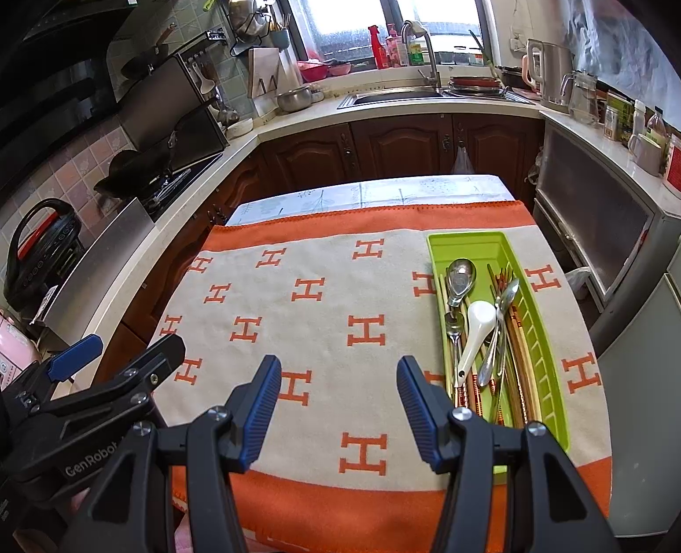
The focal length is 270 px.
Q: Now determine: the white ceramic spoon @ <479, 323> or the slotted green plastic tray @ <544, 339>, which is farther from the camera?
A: the white ceramic spoon
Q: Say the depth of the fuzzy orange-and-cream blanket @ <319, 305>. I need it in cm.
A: 36.8 centimetres
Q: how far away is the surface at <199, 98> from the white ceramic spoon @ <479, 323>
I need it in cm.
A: 101.4 centimetres
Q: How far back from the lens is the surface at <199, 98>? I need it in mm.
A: 685 millimetres
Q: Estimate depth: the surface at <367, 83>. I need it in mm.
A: 1131 millimetres
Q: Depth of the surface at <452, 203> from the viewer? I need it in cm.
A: 48.0 centimetres
